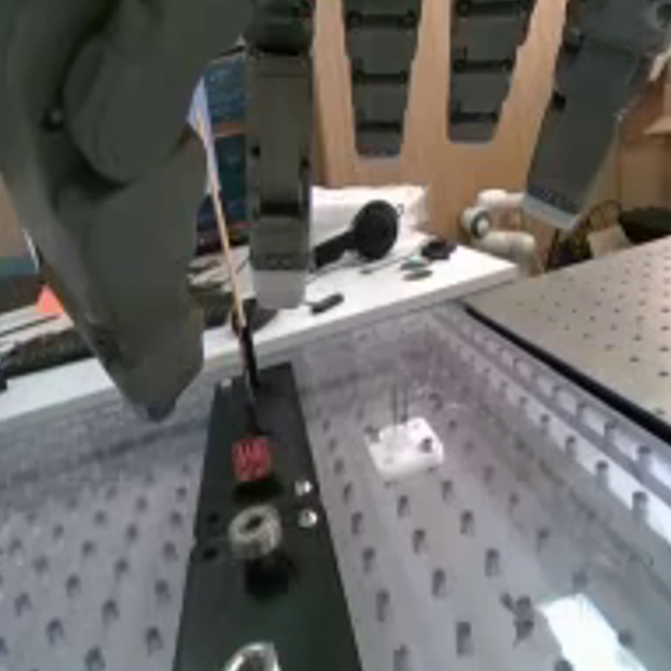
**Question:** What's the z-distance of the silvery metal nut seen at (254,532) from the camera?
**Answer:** 218 mm

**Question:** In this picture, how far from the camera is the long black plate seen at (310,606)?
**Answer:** 197 mm

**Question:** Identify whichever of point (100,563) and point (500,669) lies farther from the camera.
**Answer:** point (100,563)

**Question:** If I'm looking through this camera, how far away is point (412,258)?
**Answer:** 1009 mm

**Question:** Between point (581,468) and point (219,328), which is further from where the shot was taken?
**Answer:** point (219,328)

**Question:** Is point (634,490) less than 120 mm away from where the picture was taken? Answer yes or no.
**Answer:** no

